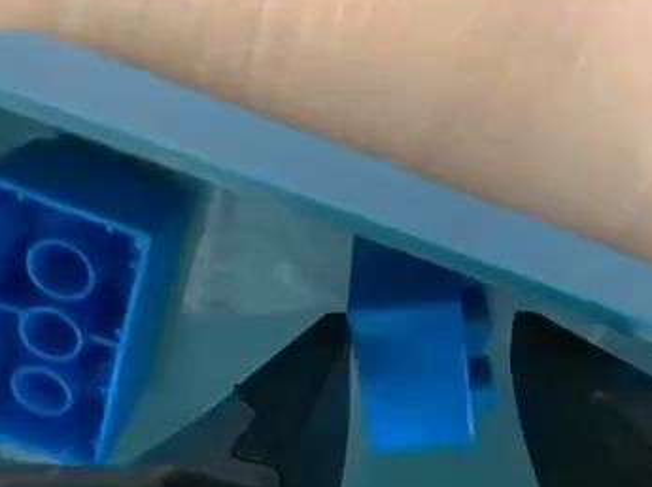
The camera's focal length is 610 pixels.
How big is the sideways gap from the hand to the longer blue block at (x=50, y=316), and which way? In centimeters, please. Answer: Close to 7.2 cm left.
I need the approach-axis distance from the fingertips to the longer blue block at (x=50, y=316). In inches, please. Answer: It's 0.4 in.
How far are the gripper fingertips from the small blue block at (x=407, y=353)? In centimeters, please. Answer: About 1.2 cm straight-line.
